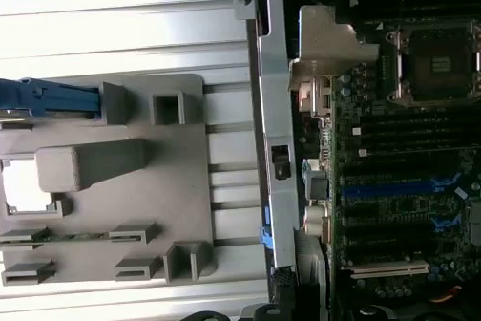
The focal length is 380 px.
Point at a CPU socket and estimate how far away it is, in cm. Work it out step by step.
Location: (437, 54)
Endpoints: (396, 64), (478, 63)
Size in pixels = √((478 - 396)² + (64 - 63)²) = 82 px
True size ≈ 7.9 cm
Distance from the camera = focal length · true size / size in pixels = 380 · 7.9 / 82 = 36.6 cm
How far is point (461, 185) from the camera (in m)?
0.37
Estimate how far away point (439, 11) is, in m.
0.35
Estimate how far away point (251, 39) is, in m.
0.35
